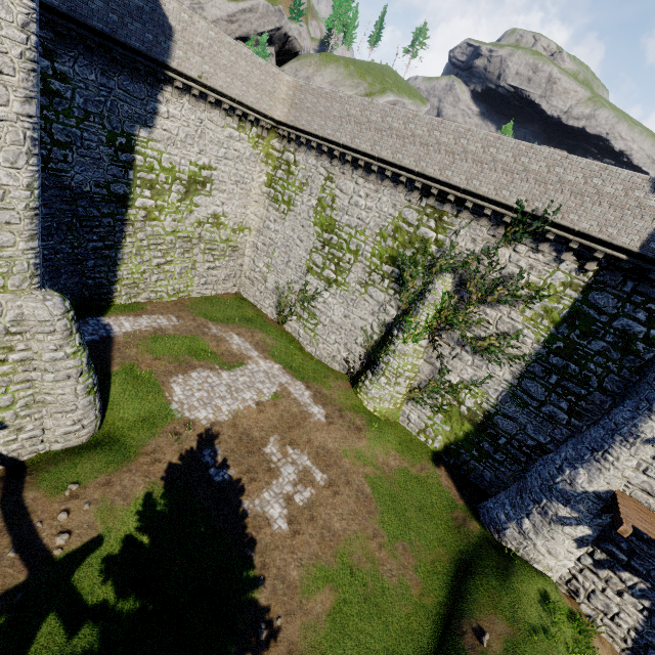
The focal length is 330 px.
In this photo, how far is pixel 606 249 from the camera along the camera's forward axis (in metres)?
13.7

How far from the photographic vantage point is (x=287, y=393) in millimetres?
19109

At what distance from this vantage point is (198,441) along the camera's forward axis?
14.5 m

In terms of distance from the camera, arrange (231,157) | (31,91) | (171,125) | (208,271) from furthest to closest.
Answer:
1. (208,271)
2. (231,157)
3. (171,125)
4. (31,91)

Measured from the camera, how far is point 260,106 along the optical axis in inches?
830

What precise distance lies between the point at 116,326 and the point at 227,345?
240 inches

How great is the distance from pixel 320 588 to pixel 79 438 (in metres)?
10.6

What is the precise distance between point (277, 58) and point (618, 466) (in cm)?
7108

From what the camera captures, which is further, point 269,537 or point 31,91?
point 269,537

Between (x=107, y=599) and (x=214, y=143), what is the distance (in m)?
22.4

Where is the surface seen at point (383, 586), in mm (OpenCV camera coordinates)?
(2161, 10051, 12688)

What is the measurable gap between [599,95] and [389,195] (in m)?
93.0

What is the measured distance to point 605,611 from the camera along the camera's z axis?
1327cm

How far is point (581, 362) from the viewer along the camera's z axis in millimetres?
15078

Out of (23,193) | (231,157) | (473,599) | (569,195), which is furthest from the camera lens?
(231,157)

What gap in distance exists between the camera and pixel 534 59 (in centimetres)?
7231

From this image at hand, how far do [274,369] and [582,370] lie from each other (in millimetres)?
16056

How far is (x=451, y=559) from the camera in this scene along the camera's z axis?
1448 centimetres

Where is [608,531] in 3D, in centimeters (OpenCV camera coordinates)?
(1151, 836, 1341)

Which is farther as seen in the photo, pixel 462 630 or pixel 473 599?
pixel 473 599

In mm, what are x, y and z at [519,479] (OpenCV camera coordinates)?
(10190, 8070, 17391)

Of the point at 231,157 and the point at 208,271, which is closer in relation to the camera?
the point at 231,157

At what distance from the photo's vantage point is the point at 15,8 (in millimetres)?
7344
